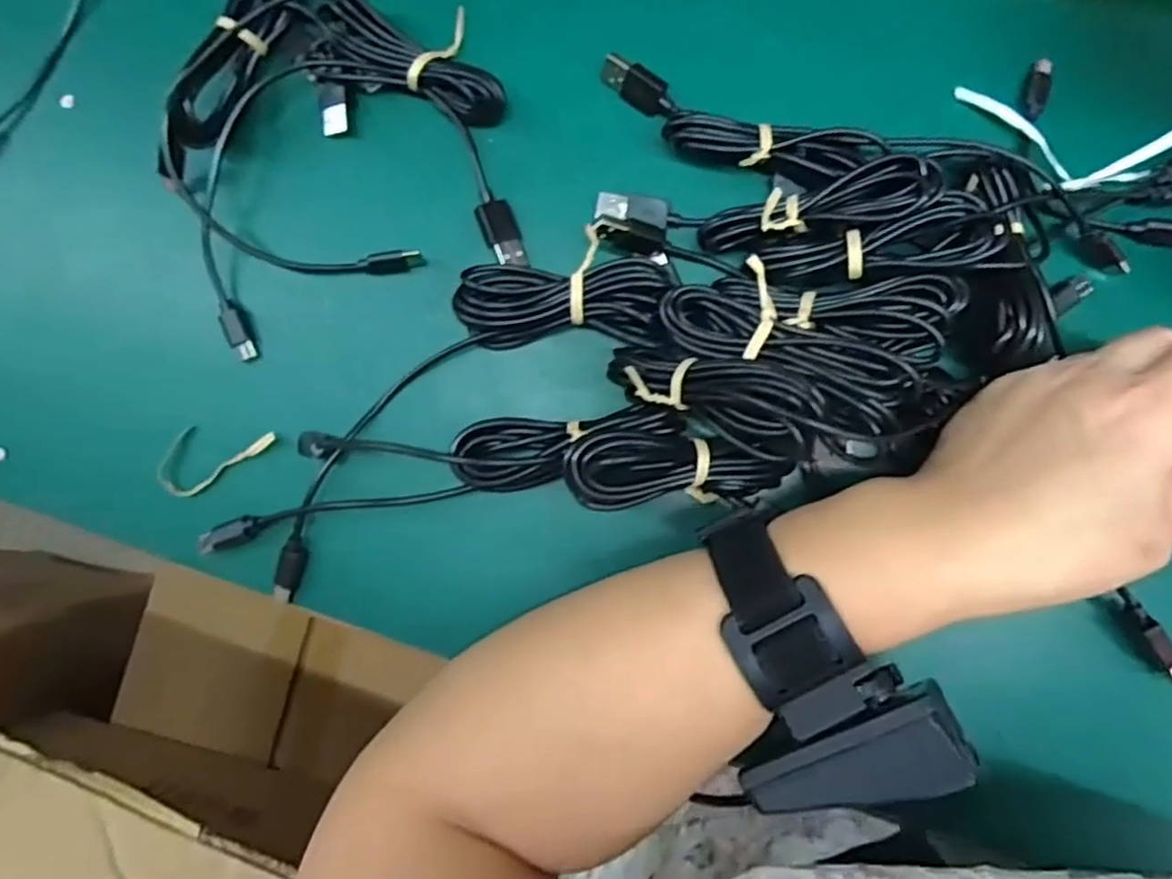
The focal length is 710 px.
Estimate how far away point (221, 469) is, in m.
0.293
